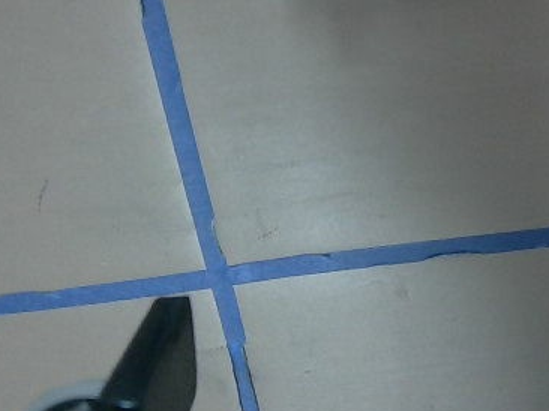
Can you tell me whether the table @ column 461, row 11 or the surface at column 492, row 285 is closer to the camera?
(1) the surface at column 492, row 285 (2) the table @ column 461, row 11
(2)

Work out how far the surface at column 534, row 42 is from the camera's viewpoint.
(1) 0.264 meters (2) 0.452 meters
(1)

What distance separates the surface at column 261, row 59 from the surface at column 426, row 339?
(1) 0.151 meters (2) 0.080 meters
(1)

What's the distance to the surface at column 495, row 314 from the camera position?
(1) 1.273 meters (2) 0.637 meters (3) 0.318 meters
(3)

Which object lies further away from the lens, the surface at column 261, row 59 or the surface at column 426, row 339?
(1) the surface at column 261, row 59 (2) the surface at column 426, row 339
(2)

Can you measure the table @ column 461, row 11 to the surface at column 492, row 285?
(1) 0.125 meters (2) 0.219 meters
(1)

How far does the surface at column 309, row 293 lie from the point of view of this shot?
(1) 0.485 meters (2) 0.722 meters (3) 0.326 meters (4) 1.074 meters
(3)

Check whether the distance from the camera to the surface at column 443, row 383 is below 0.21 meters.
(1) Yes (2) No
(2)

